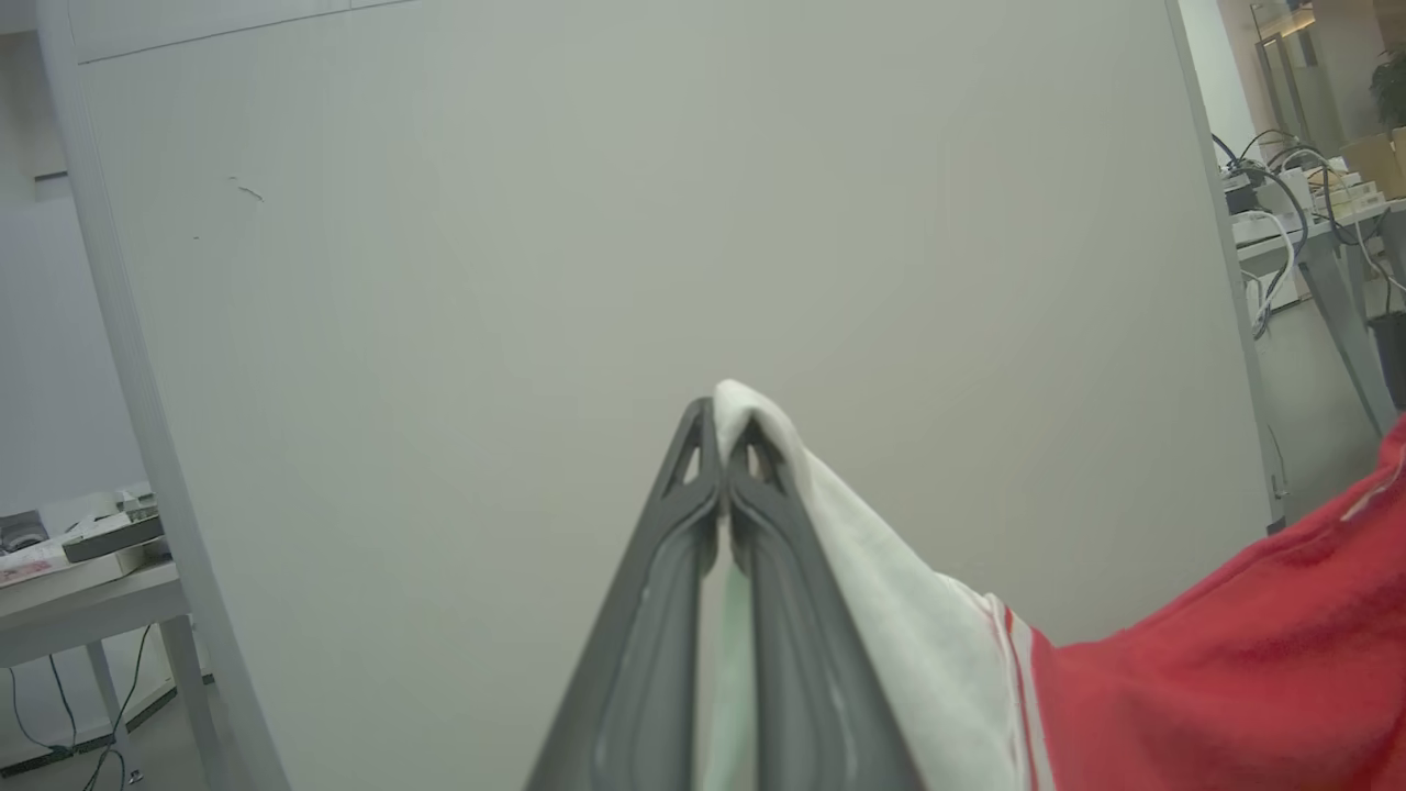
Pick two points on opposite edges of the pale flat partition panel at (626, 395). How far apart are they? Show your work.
Actual size: about 123.7 cm
Opposite edges: (131, 395), (1251, 395)
Apparent size = 1251 - 131 = 1120 px
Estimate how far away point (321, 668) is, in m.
0.484
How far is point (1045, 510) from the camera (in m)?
0.602
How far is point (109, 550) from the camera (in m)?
0.555
